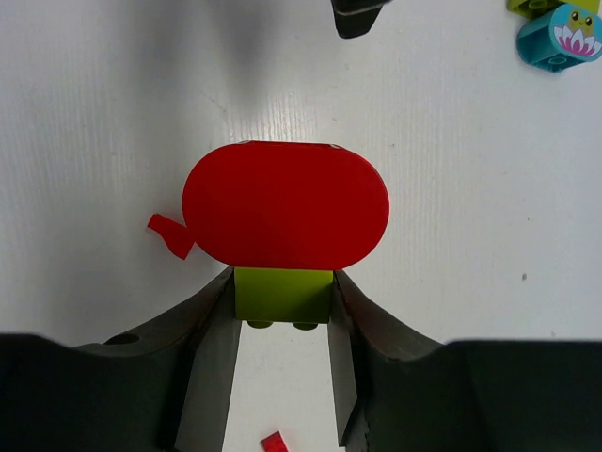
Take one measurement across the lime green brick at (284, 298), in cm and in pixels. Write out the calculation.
Actual span ≈ 1.8 cm
Edge pixels: (284, 269), (284, 321)
Span in the image = 321 − 269 = 52 px
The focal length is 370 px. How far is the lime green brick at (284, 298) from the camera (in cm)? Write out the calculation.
Distance = focal length × actual span ÷ span in the image = 370 × 1.8 ÷ 52 = 12.8 cm
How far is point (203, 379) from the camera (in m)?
0.084
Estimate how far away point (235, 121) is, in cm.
26.3
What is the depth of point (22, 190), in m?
0.231
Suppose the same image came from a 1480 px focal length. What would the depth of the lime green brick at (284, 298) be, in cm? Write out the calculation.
Distance = focal length × actual span ÷ span in the image = 1480 × 1.8 ÷ 52 = 51.2 cm
